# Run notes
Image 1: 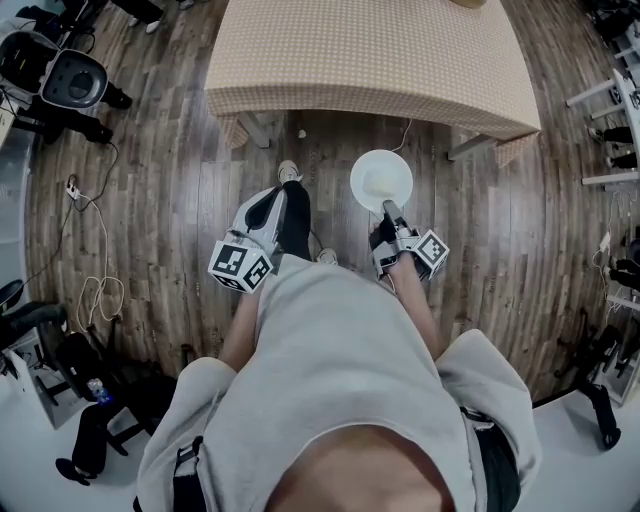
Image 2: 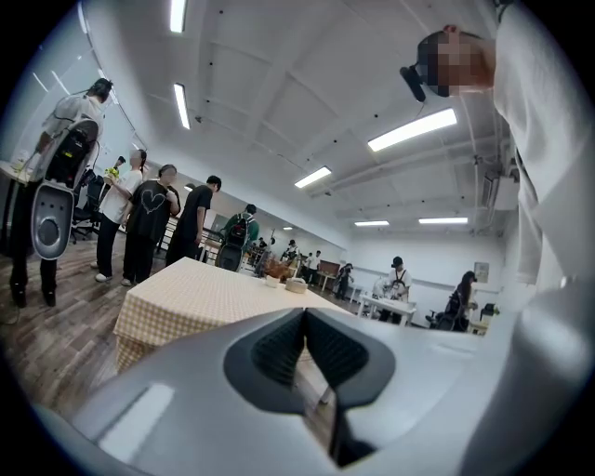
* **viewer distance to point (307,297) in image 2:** 1.11 meters
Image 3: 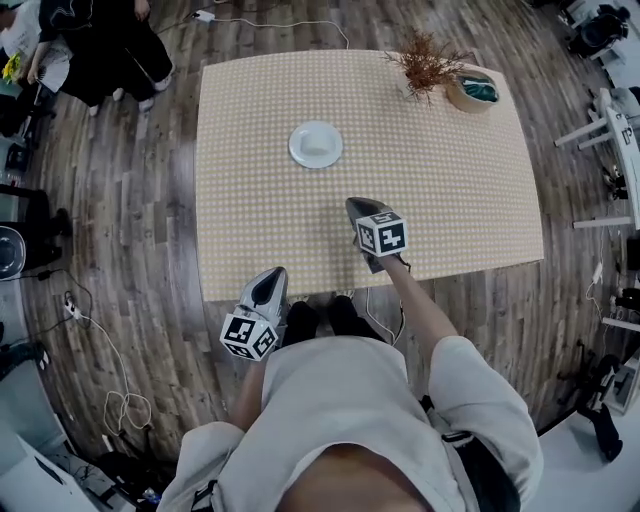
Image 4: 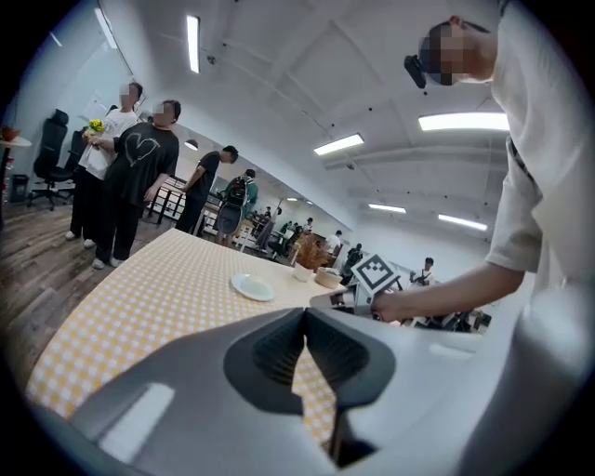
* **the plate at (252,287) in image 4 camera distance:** 0.44 meters
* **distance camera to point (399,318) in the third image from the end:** 1.93 meters
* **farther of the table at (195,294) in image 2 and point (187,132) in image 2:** Point (187,132) in image 2
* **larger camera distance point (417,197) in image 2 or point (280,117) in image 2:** Point (417,197) in image 2
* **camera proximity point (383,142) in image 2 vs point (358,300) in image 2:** Point (383,142) in image 2
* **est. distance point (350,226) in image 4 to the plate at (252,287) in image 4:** 5.69 meters
